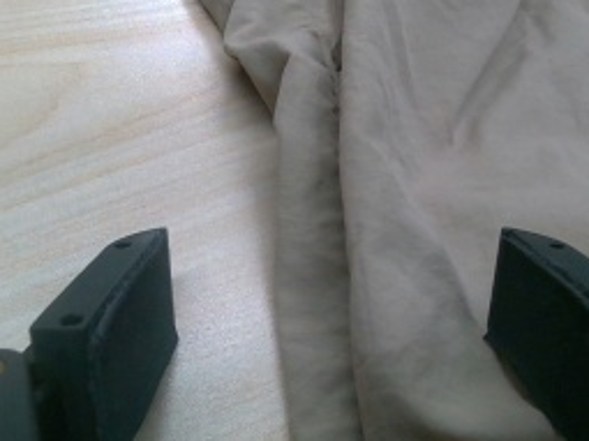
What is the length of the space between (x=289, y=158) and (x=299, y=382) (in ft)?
0.17

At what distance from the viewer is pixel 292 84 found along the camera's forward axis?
0.437ft

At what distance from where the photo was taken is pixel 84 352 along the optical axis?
0.201 ft

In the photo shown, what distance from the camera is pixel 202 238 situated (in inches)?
4.87

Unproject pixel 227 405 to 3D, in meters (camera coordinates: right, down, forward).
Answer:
(-0.014, 0.040, 0.106)

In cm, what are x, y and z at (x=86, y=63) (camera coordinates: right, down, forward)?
(-5.9, -4.4, 14.1)

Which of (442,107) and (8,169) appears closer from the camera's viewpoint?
(8,169)

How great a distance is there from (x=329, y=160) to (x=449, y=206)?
0.116 feet

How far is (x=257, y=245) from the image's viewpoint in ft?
0.39

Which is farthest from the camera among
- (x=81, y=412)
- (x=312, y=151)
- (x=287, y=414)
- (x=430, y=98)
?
(x=430, y=98)

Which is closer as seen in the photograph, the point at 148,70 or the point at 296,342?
the point at 296,342

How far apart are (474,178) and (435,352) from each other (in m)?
0.07

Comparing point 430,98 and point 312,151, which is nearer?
point 312,151

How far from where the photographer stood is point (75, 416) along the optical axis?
6.2 cm

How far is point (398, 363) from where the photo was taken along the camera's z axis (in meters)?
0.09

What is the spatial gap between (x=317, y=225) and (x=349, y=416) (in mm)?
42

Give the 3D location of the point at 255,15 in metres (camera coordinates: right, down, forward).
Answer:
(-0.012, -0.063, 0.154)

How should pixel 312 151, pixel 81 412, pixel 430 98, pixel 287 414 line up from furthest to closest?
pixel 430 98, pixel 312 151, pixel 287 414, pixel 81 412

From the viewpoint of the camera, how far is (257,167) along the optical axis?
0.438 ft

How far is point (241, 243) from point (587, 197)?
0.337 ft

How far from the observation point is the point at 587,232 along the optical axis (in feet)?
0.46

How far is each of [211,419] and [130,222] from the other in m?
0.05

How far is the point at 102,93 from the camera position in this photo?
137 mm
